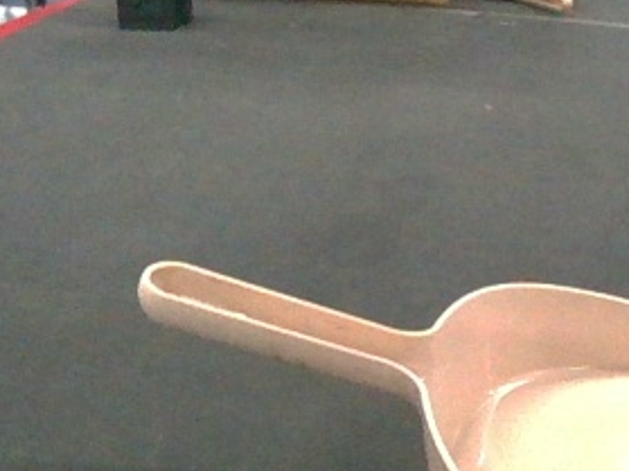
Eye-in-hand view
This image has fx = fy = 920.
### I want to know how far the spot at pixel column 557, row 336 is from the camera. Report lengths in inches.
approximately 19.1 in

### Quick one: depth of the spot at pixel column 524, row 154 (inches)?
approximately 34.7 in

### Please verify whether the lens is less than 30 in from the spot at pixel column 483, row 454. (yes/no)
yes

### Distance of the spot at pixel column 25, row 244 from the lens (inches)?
approximately 27.0 in

